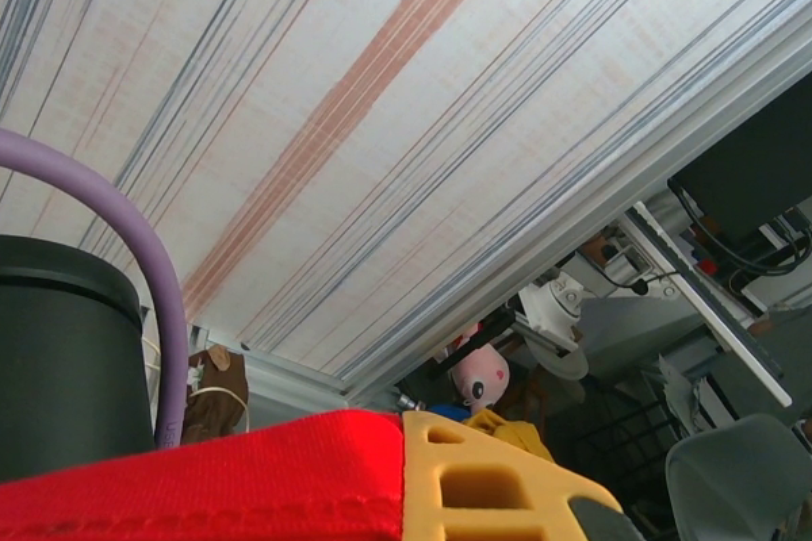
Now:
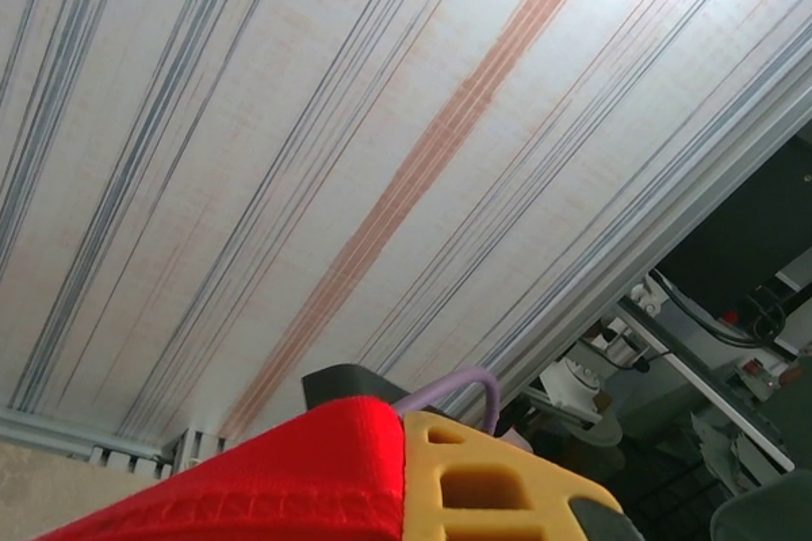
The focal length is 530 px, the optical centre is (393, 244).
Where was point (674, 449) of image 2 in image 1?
[632, 390]
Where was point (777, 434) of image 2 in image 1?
[777, 369]
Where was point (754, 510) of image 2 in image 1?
[710, 448]
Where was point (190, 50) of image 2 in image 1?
out of view
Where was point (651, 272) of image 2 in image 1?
[671, 183]
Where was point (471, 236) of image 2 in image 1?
[482, 99]
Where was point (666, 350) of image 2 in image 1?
[673, 270]
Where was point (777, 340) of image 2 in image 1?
[749, 295]
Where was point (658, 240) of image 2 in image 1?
[702, 129]
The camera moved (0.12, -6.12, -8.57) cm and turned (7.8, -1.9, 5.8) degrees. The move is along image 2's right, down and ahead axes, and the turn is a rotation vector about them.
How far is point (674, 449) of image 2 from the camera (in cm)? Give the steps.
Match in image 1: (632, 390)
Lens distortion: small
Without the rotation = (632, 390) rotated by (-7.8, 1.9, -5.8) degrees = (683, 446)
Disparity in x = 683 - 674 = 9 px, too small to triangulate
Depth ≈ 316.8 cm
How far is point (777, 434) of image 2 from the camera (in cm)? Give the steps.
Match in image 1: (777, 369)
Lens distortion: small
Without the rotation = (777, 369) rotated by (-7.8, 1.9, -5.8) degrees = (835, 409)
Disparity in x = 835 - 777 = 58 px
Pixels from centre = 835 - 393 = 442 px
Depth = (focal length * move right - pixels from centre * move ahead) / disparity = (530 * 0.12 - 442 * (-8.57)) / 58 = (63.6 - (-3787.94)) / 58 = 3851.54 / 58 = 66.4 cm
